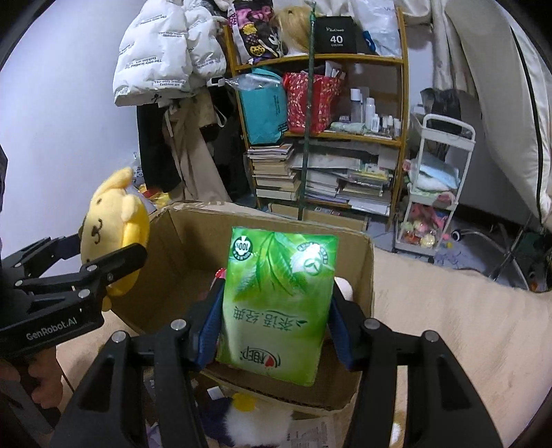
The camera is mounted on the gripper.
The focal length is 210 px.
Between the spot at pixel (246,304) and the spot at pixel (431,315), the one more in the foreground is the spot at pixel (246,304).
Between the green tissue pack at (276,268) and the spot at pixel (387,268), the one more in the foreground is the green tissue pack at (276,268).
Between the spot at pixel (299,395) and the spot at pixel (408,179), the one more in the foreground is the spot at pixel (299,395).
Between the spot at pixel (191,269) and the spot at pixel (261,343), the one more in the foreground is the spot at pixel (261,343).
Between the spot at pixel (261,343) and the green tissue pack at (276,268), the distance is 1.5 in.
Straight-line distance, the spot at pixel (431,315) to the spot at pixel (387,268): 3.9 in.
